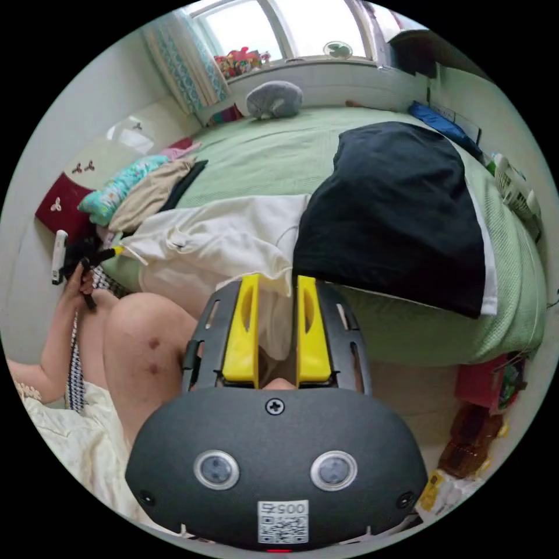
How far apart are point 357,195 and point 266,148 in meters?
0.536

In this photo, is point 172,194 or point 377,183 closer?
point 377,183

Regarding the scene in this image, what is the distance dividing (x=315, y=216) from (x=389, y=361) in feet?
0.799

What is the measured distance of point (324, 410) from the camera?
0.143ft

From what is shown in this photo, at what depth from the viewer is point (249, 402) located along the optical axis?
45mm

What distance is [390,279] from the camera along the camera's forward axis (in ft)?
0.589

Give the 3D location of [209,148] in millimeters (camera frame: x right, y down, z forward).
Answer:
(-460, -864, 775)

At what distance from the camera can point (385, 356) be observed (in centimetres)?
20.0

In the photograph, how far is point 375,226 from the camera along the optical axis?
18.8 cm

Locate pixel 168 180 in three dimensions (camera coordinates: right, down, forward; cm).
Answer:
(-44.2, -40.2, 47.2)

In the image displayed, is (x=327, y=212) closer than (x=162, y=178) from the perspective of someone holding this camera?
Yes

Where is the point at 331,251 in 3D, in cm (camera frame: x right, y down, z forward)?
(6.5, -4.2, 20.7)

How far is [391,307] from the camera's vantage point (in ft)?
0.679

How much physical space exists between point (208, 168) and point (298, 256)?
661 mm

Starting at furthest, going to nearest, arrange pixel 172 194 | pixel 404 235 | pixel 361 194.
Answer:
pixel 172 194 > pixel 361 194 > pixel 404 235

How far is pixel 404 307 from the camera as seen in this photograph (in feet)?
0.657

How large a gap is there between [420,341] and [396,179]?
9.90 inches

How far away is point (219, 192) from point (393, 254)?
495mm

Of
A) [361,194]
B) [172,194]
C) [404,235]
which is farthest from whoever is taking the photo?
[172,194]

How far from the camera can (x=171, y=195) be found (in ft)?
1.557

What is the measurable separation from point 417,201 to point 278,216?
236 mm

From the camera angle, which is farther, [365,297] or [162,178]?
[162,178]

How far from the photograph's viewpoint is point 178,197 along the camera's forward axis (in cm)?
49.6
